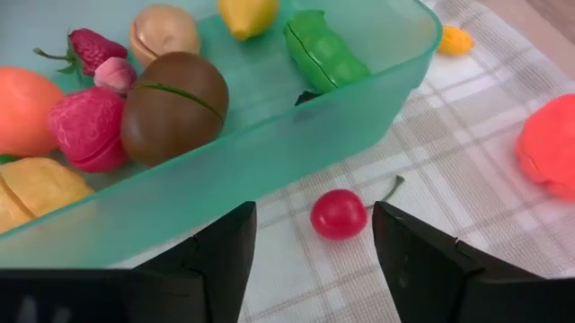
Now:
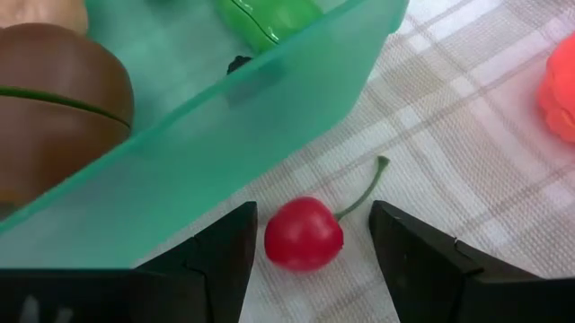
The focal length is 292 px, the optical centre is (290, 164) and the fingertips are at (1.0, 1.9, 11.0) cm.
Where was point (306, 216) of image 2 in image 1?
[343, 201]
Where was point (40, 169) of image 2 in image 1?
[168, 142]
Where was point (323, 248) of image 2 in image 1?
[352, 224]
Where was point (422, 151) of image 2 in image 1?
[429, 177]
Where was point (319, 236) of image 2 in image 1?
[350, 216]
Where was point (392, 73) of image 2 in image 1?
[413, 120]
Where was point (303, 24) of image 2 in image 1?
[355, 78]
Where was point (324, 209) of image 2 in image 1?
[357, 198]
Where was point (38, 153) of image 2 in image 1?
[171, 131]
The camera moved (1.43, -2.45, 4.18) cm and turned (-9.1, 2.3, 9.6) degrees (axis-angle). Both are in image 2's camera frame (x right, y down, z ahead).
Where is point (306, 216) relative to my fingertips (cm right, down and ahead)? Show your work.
In image 1: (343, 201)
Lens distortion: small
Without the rotation = (343, 201) rotated by (9.1, -2.3, -9.6) degrees = (332, 146)
Shift in y = 146 - 216 = -70 px
Pixels from centre = 146 - 164 = -18 px
Depth = (focal length * move down - pixels from centre * move ahead) / shift = (292 * (-2.45) - (-18) * 4.18) / (-70) = (-715.4 - (-75.24)) / (-70) = -640.16 / (-70) = 9.1 cm
Right of the camera = (x - centre x) * depth / focal length = (306 - 290) * 9.1 / 292 = 0.5 cm
Down from the camera = (y - centre y) * depth / focal length = (216 - 164) * 9.1 / 292 = 1.6 cm
Offset = (right, down, depth) - fingertips = (0.5, 1.6, 9.1) - (1.0, 1.9, 11.0) = (-0.5, -0.3, -1.9) cm
If I closed now, would that point be between the fingertips? yes
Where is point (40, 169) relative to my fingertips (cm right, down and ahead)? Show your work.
In image 1: (168, 142)
Lens distortion: small
Without the rotation = (168, 142) rotated by (9.1, -2.3, -9.6) degrees = (145, 117)
Shift in x = 145 - 40 = 105 px
Pixels from centre = 145 - 290 = -145 px
Depth = (focal length * move right - pixels from centre * move ahead) / shift = (292 * 1.43 - (-145) * 4.18) / 105 = (417.56 - (-606.1)) / 105 = 1023.66 / 105 = 9.7 cm
Right of the camera = (x - centre x) * depth / focal length = (40 - 290) * 9.7 / 292 = -8.3 cm
Down from the camera = (y - centre y) * depth / focal length = (169 - 164) * 9.7 / 292 = 0.2 cm
Offset = (right, down, depth) - fingertips = (-8.3, 0.2, 9.7) - (1.0, 1.9, 11.0) = (-9.3, -1.7, -1.3) cm
If I closed now, would that point be between the fingertips? no
